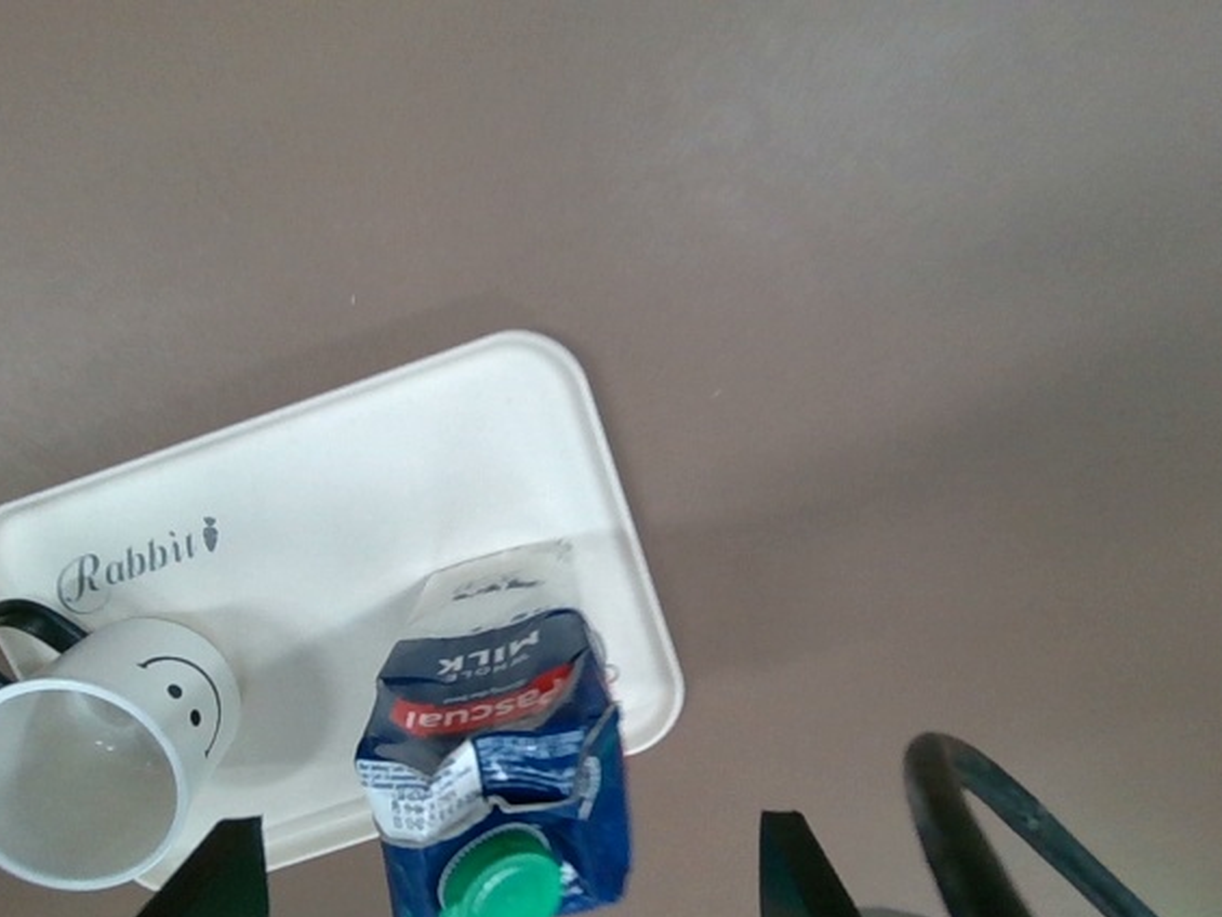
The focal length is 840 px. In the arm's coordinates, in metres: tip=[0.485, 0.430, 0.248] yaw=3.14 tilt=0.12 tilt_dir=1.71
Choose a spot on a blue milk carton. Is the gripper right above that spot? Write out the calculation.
Blue milk carton: at (487, 755)
Where the gripper would land: (531, 529)
Gap right in the picture ≈ -0.009 m
Gap up in the picture ≈ -0.016 m
Picture right, in the arm's axes = (cos(yaw), sin(yaw)) = (cos(3.14), sin(3.14)) = (-1.000, 0.002)
Picture up, in the arm's axes = (-sin(yaw), cos(yaw)) = (-0.002, -1.000)
Move = gap right * picture right + gap up * picture up = -0.009 * (-1.000, 0.002) + (-0.016) * (-0.002, -1.000) = (0.009, 0.016) m
Target = tip + move = (0.485, 0.430) + (0.009, 0.016) = (0.494, 0.446) m
Distance to move = sqrt(0.009^2 + 0.016^2) = 0.018 m
Lined up (within 0.02 m)? 0.018 < 0.02, so yes
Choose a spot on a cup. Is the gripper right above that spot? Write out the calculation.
Cup: at (78, 762)
Where the gripper would land: (531, 529)
Gap right in the picture ≈ -0.214 m
Gap up in the picture ≈ -0.101 m
Picture right, in the arm's axes = (cos(yaw), sin(yaw)) = (cos(3.14), sin(3.14)) = (-1.000, 0.002)
Picture up, in the arm's axes = (-sin(yaw), cos(yaw)) = (-0.002, -1.000)
Move = gap right * picture right + gap up * picture up = -0.214 * (-1.000, 0.002) + (-0.101) * (-0.002, -1.000) = (0.214, 0.101) m
Target = tip + move = (0.485, 0.430) + (0.214, 0.101) = (0.699, 0.531) m
Distance to move = sqrt(0.214^2 + 0.101^2) = 0.237 m
Lined up (within 0.02 m)? 0.237 >= 0.02, so no
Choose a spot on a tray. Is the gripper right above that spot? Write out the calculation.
Tray: at (286, 530)
Where the gripper would land: (531, 529)
Gap right in the picture ≈ -0.116 m
Gap up in the picture ≈ 0.002 m
Picture right, in the arm's axes = (cos(yaw), sin(yaw)) = (cos(3.14), sin(3.14)) = (-1.000, 0.002)
Picture up, in the arm's axes = (-sin(yaw), cos(yaw)) = (-0.002, -1.000)
Move = gap right * picture right + gap up * picture up = -0.116 * (-1.000, 0.002) + 0.002 * (-0.002, -1.000) = (0.116, -0.002) m
Target = tip + move = (0.485, 0.430) + (0.116, -0.002) = (0.601, 0.428) m
Distance to move = sqrt(0.116^2 + (-0.002)^2) = 0.116 m
Lined up (within 0.02 m)? 0.116 >= 0.02, so no
